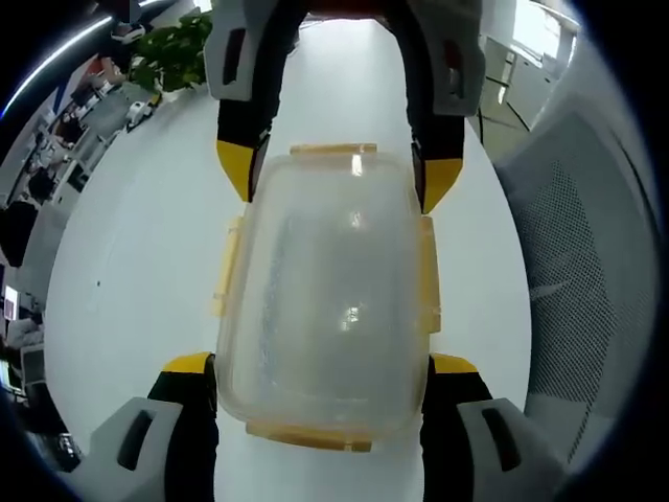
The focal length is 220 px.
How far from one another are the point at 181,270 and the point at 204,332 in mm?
78

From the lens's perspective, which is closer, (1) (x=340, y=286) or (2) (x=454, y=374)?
(2) (x=454, y=374)

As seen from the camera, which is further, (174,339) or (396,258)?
(174,339)

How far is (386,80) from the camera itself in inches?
12.22

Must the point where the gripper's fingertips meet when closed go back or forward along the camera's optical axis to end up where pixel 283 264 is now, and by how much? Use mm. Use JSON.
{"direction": "forward", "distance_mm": 21}

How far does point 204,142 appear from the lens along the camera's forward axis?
11.78 inches

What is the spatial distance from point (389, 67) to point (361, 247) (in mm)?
455

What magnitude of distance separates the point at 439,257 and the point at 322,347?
124 millimetres

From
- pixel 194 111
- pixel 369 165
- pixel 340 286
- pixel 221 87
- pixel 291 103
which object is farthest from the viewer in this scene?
pixel 194 111

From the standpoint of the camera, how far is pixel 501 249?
16.9 cm

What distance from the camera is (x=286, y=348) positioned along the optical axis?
12.4 cm

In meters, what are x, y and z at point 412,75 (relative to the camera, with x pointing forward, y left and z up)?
(0.066, -0.035, 0.075)

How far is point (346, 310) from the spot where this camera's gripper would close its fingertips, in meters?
0.022

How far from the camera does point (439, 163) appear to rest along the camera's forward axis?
9.0 centimetres

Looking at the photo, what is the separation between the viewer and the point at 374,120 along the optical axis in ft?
0.843

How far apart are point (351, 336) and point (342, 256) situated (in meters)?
0.051

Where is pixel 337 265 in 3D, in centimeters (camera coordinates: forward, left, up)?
(14.3, -0.5, -0.8)

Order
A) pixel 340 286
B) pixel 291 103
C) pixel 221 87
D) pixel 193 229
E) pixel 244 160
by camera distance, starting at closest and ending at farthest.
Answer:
pixel 221 87
pixel 244 160
pixel 340 286
pixel 193 229
pixel 291 103

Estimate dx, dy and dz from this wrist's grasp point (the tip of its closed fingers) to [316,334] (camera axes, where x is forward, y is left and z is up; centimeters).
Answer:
(0.3, 0.5, 0.2)

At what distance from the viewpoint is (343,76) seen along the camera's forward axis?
0.329 metres

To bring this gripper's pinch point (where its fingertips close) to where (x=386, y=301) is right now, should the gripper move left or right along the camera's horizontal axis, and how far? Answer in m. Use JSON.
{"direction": "right", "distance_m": 0.037}

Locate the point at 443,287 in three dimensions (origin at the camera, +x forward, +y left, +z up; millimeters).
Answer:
(166, -95, -28)

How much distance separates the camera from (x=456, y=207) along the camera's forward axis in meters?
0.192

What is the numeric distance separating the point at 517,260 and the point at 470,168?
0.390ft

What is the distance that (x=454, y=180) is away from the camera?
0.097m

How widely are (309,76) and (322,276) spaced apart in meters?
0.431

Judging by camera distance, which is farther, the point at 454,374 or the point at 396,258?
the point at 396,258
